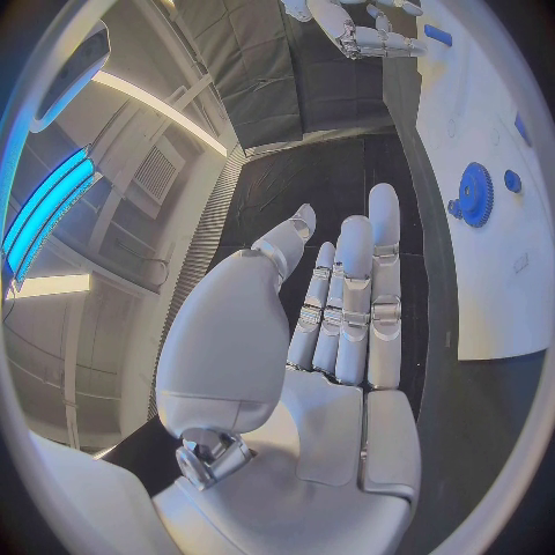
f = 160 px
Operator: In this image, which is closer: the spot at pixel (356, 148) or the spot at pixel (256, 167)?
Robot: spot at pixel (356, 148)
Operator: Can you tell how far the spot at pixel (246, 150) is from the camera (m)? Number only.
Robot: 1.45
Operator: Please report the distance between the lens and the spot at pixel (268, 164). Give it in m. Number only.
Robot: 1.22
